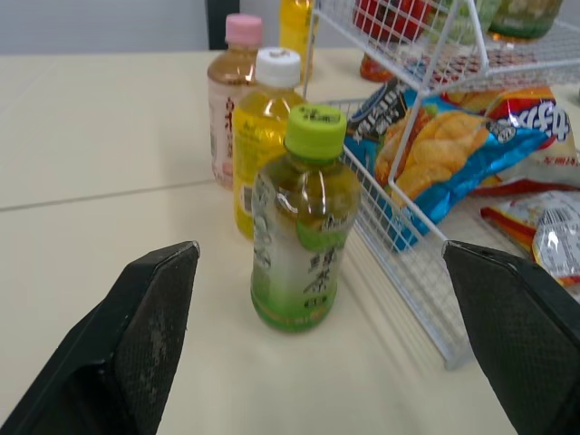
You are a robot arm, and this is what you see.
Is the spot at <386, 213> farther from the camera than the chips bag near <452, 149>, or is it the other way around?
The spot at <386, 213>
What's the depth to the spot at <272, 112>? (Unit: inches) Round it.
Approx. 9 inches
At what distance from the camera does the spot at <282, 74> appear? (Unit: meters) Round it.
Approx. 0.22 meters
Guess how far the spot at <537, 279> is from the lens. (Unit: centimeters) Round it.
Approx. 7 centimeters
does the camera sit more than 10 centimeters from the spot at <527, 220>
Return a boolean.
True
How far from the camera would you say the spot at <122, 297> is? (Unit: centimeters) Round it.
Approx. 7 centimeters
